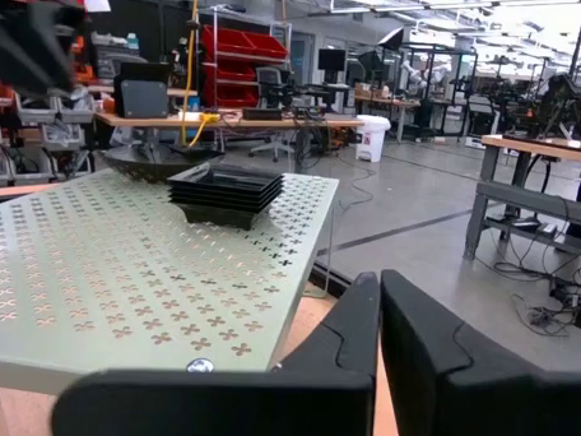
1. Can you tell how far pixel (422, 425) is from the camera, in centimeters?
6.6 cm.
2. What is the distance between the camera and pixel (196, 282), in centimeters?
20.2 cm.
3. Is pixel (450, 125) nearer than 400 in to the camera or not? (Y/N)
Y.
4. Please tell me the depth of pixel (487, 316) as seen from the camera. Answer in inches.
80.9 in.
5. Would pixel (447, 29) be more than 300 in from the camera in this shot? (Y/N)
N.
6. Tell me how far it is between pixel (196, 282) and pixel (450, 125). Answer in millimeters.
5384 mm.
